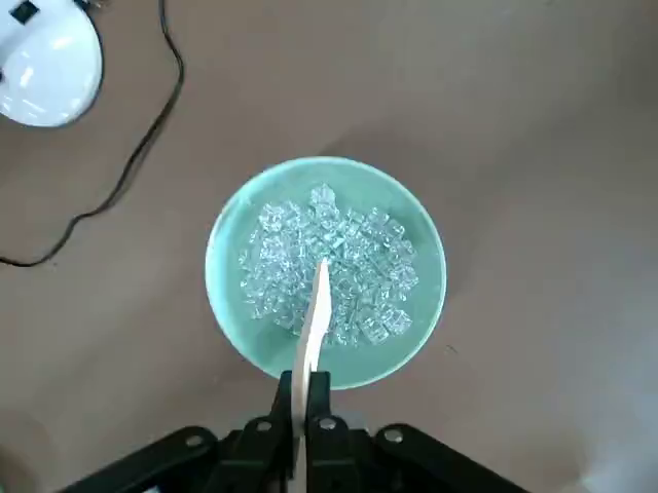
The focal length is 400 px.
<question>Distance of the spot at x=115, y=25 from the lens? Give it in metres. Number only.</question>
<answer>0.39</answer>
<question>Tell me the distance from the viewpoint to the spot at x=176, y=269. Give it in metres. Number only.</question>
<answer>0.44</answer>
<question>the depth at the spot at x=380, y=19? Give it in metres. Number only.</question>
<answer>0.37</answer>
<question>Measure how far the spot at x=115, y=25 and the spot at x=380, y=19 are from each other. Give it in metres. Number only.</question>
<answer>0.26</answer>
<question>How far into the scene is the spot at x=582, y=117, counting from the camera? Give it in metres. Number only.</question>
<answer>0.37</answer>
<question>Quick one: depth of the spot at x=47, y=69? Give it in metres. Number only.</question>
<answer>0.38</answer>
<question>Is the spot at x=400, y=14 out past 0.51m from the camera? Write 1 for yes and 0 for no.</question>
<answer>0</answer>
